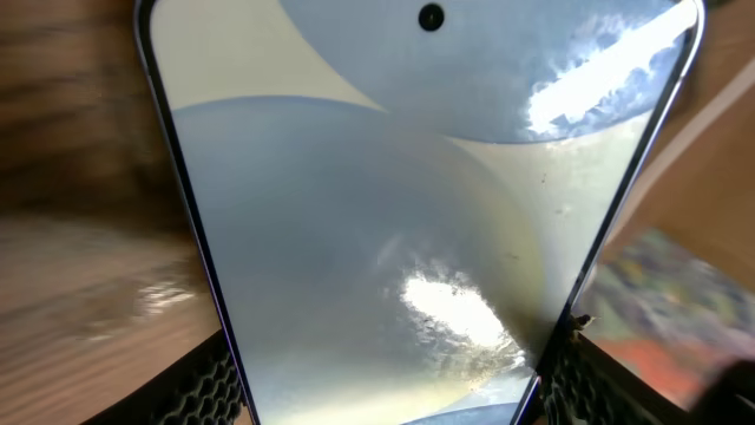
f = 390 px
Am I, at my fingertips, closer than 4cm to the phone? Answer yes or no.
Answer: no
